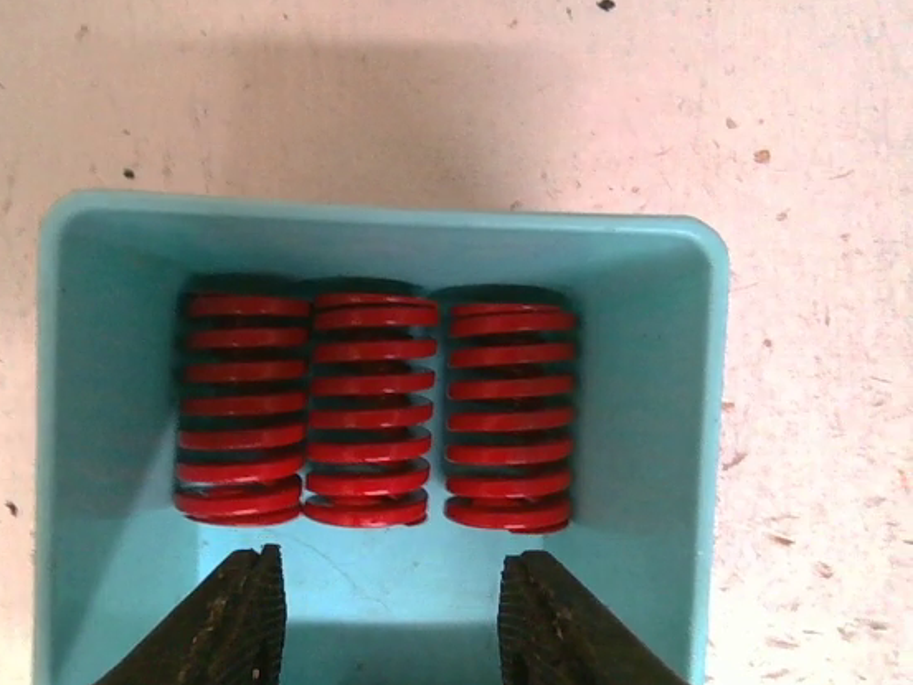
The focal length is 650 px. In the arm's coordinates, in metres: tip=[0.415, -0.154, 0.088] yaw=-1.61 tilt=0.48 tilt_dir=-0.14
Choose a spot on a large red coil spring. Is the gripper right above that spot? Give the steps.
Large red coil spring: at (243, 368)
Where the gripper would land: (391, 522)
Offset right in the image ≈ -0.032 m
Offset up in the image ≈ 0.034 m
Image right, in the arm's axes = (cos(yaw), sin(yaw)) = (cos(-1.61), sin(-1.61)) = (-0.039, -0.999)
Image up, in the arm's axes = (-sin(yaw), cos(yaw)) = (0.999, -0.039)
Move = offset right × image right + offset up × image up = -0.032 × (-0.039, -0.999) + 0.034 × (0.999, -0.039) = (0.035, 0.031) m
New position = tip + move = (0.415, -0.154) + (0.035, 0.031) = (0.450, -0.123) m
Distance to move = √(0.035² + 0.031²) = 0.047 m
Lined up (within 0.02 m)? 0.047 ≥ 0.02, so no
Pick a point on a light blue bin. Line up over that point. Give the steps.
Light blue bin: at (393, 608)
Where the gripper would land: (391, 522)
Offset right in the image ≈ 0.001 m
Offset up in the image ≈ -0.029 m
Image right, in the arm's axes = (cos(yaw), sin(yaw)) = (cos(-1.61), sin(-1.61)) = (-0.039, -0.999)
Image up, in the arm's axes = (-sin(yaw), cos(yaw)) = (0.999, -0.039)
Move = offset right × image right + offset up × image up = 0.001 × (-0.039, -0.999) + (-0.029) × (0.999, -0.039) = (-0.029, 0.000) m
New position = tip + move = (0.415, -0.154) + (-0.029, 0.000) = (0.386, -0.154) m
Distance to move = √((-0.029)² + 0.000²) = 0.029 m
Lined up already (within 0.02 m)? 0.029 ≥ 0.02, so no
